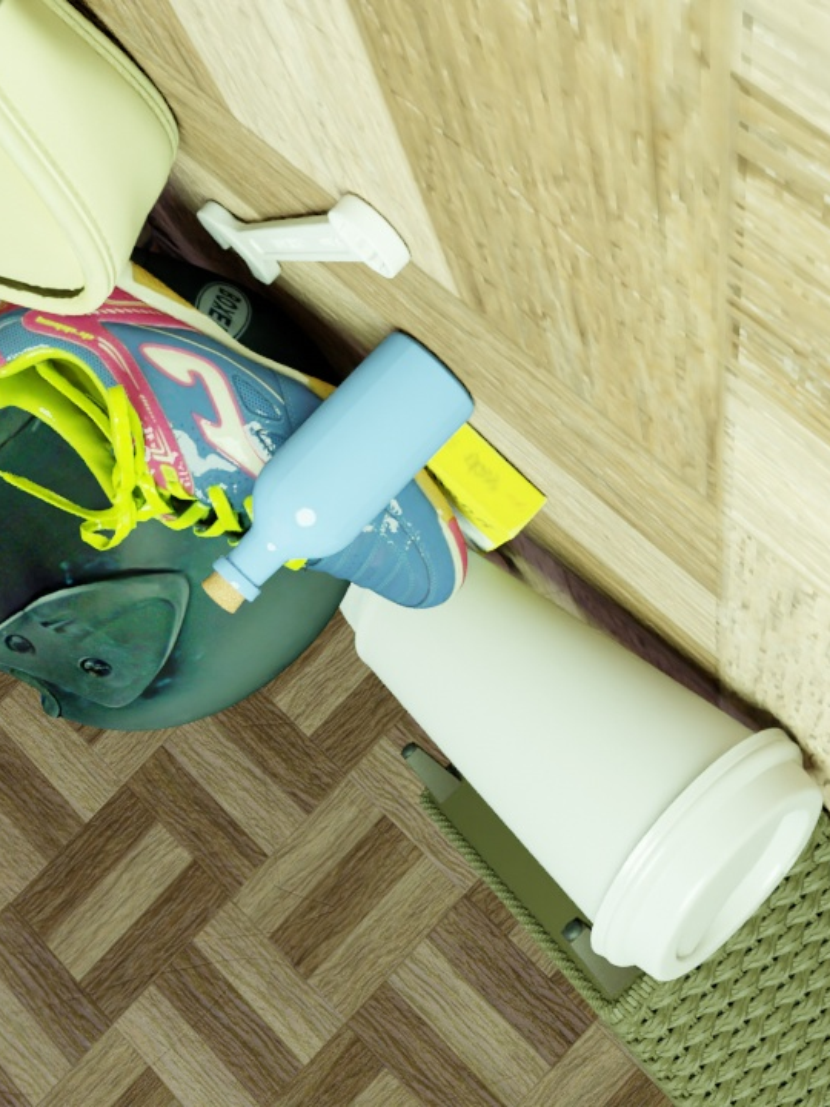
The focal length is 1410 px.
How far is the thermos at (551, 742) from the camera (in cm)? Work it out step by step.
Edge pixels: (360, 589), (672, 980)
Actual size parallel to the image plane ≈ 24.2 cm
Apparent size = √((672 - 360)² + (980 - 589)²) = 500 px
Depth = focal length · actual size / apparent size = 1410 · 24.2 / 500 = 68.2 cm
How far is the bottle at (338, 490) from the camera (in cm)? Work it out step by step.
Edge pixels: (443, 363), (215, 602)
Actual size parallel to the image plane ≈ 13.5 cm
Apparent size = √((443 - 215)² + (602 - 363)²) = 330 px
Depth = focal length · actual size / apparent size = 1410 · 13.5 / 330 = 57.7 cm
